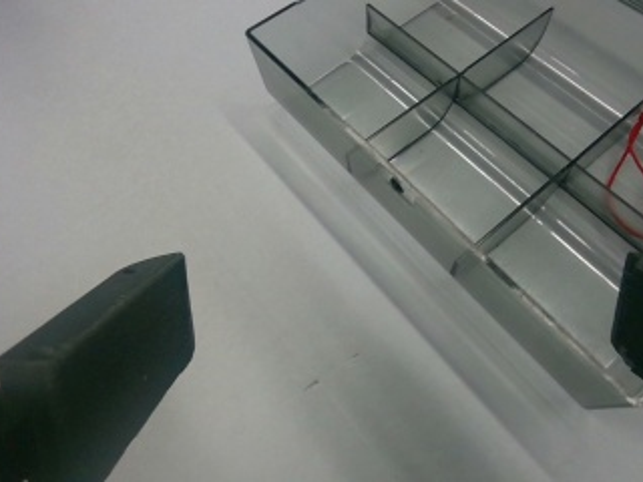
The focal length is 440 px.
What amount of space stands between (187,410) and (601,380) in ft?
0.45

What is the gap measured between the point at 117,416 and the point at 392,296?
116 millimetres

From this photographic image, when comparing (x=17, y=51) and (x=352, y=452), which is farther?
(x=17, y=51)

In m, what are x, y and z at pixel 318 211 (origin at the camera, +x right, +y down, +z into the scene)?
(-0.001, -0.013, 0.190)

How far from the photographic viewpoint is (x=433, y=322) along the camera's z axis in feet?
0.54

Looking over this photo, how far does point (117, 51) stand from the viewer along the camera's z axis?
25.0cm

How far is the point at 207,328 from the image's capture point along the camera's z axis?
176 millimetres

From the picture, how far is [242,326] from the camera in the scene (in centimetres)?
17.4

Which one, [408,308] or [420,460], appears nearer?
[420,460]

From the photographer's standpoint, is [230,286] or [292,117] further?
[292,117]

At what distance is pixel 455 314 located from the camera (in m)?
0.16

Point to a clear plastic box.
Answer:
(501,191)

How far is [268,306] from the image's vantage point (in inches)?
6.92

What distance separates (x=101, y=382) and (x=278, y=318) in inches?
4.27

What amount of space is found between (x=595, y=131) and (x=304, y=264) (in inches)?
5.63

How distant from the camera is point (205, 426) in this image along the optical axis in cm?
16.1

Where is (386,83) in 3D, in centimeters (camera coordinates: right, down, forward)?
(3.3, -7.8, 21.3)

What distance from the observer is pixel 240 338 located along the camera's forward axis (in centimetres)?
17.2
